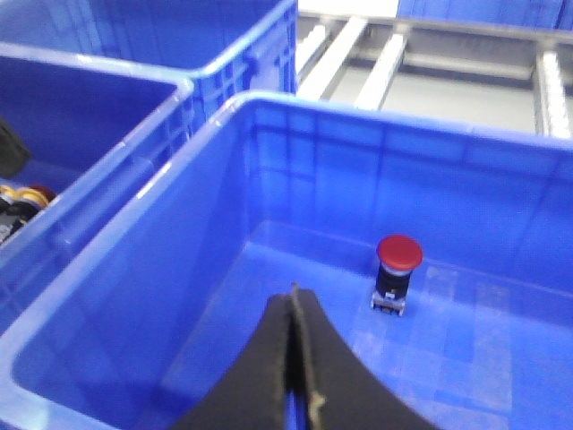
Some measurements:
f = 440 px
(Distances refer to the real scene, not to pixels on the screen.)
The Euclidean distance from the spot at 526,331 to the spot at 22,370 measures 37.7 centimetres.
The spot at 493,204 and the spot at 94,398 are 33.7 centimetres apart.
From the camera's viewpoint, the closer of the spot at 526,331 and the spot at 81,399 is the spot at 81,399.
